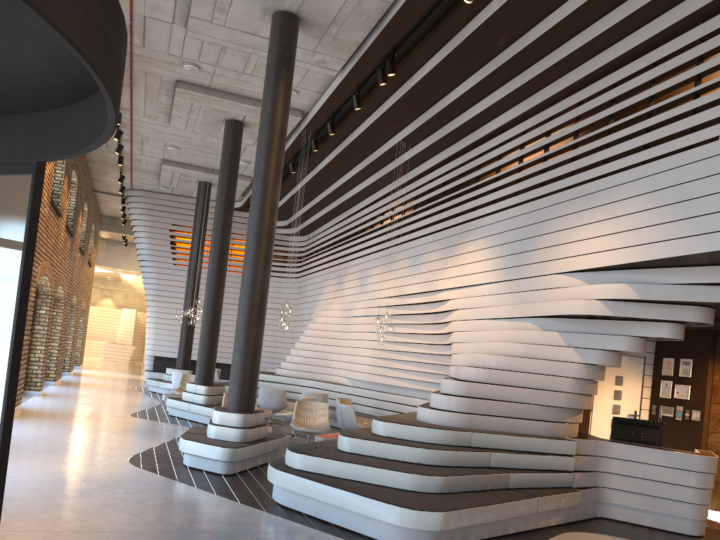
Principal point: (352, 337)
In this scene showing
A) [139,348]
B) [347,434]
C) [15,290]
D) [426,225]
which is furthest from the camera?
[139,348]

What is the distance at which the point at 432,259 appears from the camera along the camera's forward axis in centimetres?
1100

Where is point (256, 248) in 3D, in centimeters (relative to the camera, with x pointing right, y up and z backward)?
(-125, 115, -806)

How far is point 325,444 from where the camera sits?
23.3ft

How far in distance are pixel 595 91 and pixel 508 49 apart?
4.24 feet

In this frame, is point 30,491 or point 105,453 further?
point 105,453

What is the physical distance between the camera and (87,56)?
202cm

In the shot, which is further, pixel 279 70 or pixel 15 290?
pixel 279 70

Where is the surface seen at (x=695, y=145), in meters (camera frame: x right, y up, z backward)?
(3.31, 1.85, -5.99)

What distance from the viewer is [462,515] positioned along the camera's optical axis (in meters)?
5.39

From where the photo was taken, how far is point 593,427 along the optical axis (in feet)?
30.7

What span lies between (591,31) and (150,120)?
954 cm

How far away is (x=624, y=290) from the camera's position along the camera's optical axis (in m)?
6.71

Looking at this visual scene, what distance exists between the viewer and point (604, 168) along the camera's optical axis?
7.07 metres

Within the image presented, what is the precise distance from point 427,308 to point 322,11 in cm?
519

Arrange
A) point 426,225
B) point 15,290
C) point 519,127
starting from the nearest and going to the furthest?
1. point 15,290
2. point 519,127
3. point 426,225

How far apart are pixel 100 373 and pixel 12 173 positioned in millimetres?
20410

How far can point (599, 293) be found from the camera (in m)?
6.94

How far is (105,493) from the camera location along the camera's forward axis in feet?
19.6

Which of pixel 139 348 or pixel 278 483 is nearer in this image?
pixel 278 483

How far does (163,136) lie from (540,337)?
1045 cm

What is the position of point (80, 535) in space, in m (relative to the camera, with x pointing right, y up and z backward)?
(-2.07, -1.51, -4.72)

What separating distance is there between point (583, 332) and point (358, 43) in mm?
5104
